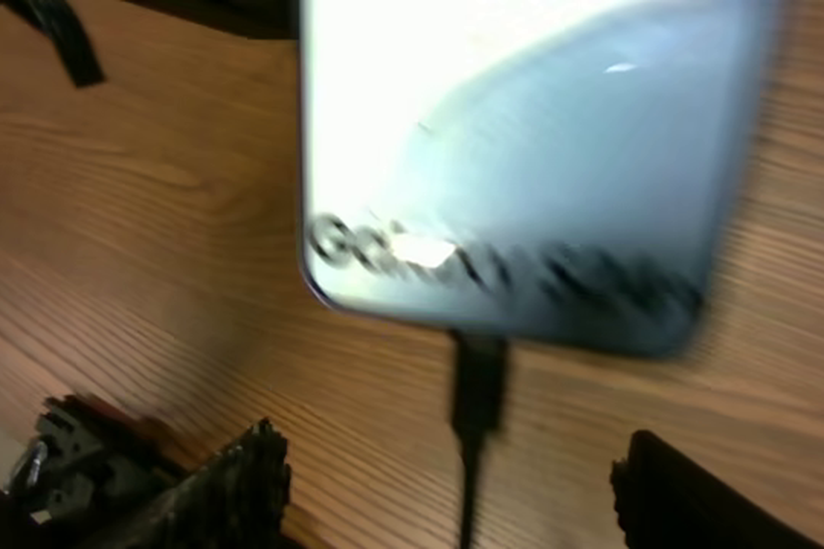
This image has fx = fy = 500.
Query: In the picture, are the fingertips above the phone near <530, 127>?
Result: No.
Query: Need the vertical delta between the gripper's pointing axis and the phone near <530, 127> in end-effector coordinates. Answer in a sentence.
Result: In the gripper frame, the vertical correction needed to align with the phone near <530, 127> is 59 mm up.
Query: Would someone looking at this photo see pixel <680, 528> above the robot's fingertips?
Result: No.
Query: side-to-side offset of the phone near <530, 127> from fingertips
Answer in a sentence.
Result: Measured sideways from the fingers, the position of the phone near <530, 127> is 11 mm right.
